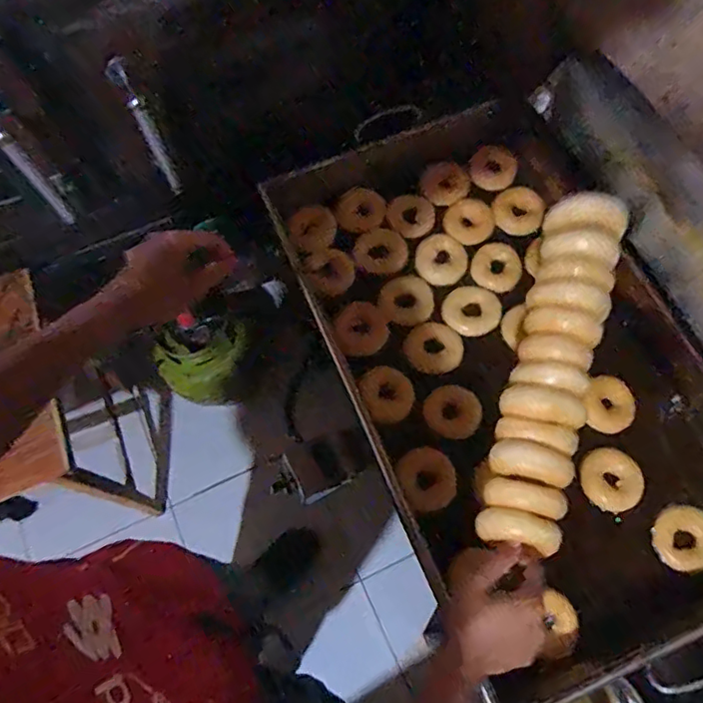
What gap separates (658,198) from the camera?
2.956 feet

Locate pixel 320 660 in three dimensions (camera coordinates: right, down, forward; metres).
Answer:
(-0.080, 0.784, 1.430)

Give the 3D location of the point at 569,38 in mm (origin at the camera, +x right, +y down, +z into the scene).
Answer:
(359, -515, 927)

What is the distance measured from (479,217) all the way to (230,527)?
1145mm

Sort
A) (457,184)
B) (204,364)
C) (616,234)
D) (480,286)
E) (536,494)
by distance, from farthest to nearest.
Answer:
1. (204,364)
2. (457,184)
3. (480,286)
4. (616,234)
5. (536,494)

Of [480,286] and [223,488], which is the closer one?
[480,286]

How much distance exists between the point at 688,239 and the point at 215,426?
1247mm

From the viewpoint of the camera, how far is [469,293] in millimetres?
948

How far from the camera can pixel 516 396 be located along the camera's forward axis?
2.112 ft

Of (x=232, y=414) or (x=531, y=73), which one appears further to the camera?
(x=232, y=414)

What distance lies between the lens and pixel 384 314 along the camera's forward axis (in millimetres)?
952

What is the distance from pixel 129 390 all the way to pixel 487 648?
1.351 meters

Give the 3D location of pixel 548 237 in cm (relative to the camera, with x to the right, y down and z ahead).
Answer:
(24.4, -14.1, 69.6)

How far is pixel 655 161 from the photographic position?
2.927ft

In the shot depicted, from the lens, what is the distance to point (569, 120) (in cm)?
99.0

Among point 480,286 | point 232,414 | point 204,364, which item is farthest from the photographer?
point 232,414

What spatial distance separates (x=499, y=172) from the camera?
41.41 inches

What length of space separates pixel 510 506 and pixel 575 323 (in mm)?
225

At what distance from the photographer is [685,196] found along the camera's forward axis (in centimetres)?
86.7

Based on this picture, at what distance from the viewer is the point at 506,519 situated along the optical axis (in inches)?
24.09

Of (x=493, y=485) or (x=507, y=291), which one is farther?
(x=507, y=291)

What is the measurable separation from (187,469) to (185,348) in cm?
40.7

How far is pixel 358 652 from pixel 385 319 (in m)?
0.976
